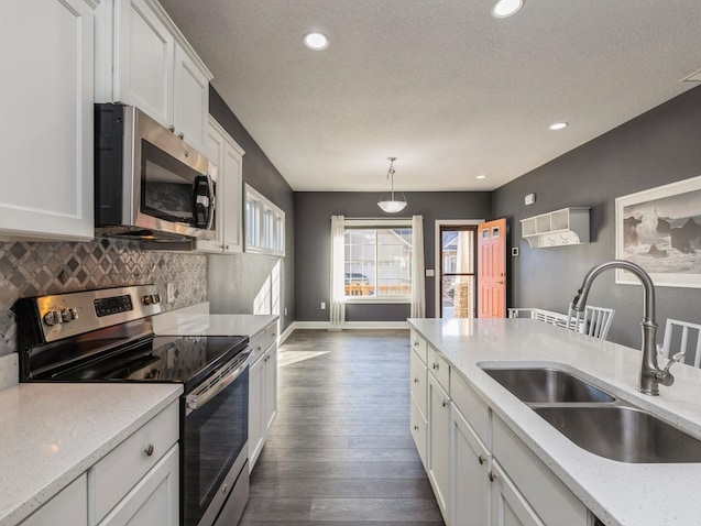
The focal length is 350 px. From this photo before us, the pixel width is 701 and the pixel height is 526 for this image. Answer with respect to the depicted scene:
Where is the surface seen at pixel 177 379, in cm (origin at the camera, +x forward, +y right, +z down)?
(120, -59, 40)

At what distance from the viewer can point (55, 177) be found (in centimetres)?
101

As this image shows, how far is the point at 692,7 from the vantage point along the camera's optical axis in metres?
1.83

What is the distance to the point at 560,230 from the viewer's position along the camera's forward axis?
405 cm

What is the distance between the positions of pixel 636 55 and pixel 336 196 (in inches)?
193

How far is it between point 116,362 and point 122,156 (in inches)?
32.9

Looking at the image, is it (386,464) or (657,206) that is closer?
(386,464)

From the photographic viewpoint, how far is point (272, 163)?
186 inches

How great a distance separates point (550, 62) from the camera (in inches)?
91.8

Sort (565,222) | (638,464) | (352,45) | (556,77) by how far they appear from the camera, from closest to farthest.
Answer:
(638,464) < (352,45) < (556,77) < (565,222)

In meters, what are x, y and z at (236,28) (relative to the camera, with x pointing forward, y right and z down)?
(2.00, -0.65, -1.33)

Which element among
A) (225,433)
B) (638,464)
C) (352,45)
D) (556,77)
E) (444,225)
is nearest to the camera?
(638,464)

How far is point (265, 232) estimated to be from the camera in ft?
15.3

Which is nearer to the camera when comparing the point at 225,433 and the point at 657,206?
the point at 225,433

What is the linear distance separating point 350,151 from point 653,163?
2.92 m

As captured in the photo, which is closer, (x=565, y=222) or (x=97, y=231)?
(x=97, y=231)

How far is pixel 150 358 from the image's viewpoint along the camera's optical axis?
1.51 metres

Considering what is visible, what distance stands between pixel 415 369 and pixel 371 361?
227 centimetres

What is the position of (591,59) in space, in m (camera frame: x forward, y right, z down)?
(2.31, 1.59, -1.34)

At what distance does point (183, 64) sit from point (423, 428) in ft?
7.69

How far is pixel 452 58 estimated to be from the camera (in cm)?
229

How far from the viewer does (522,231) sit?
17.1 feet

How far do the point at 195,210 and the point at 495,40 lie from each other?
6.51 ft
